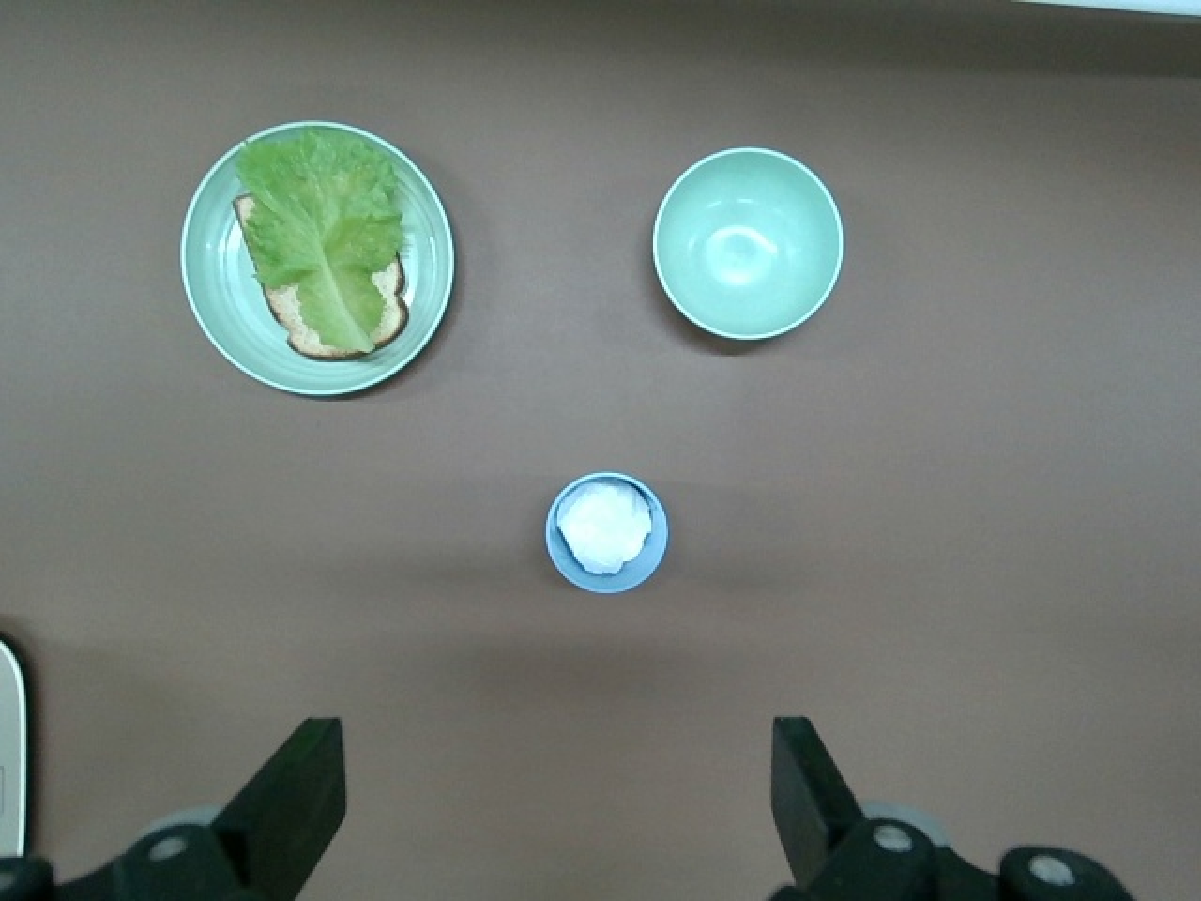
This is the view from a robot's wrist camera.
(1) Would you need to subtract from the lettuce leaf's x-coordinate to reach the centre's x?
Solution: no
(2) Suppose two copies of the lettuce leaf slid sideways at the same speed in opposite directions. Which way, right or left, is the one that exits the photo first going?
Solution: left
